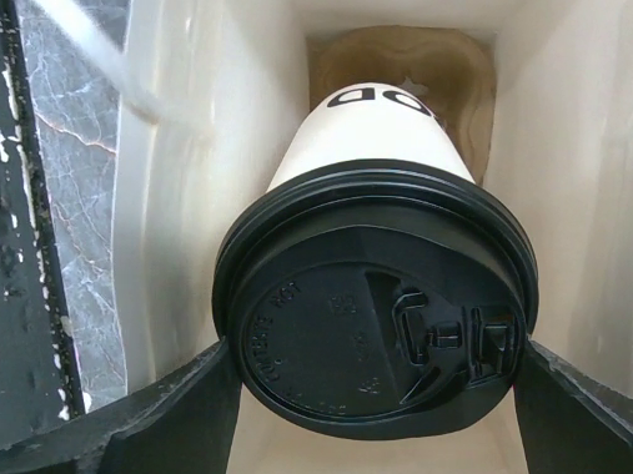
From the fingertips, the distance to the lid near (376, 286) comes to 3cm.
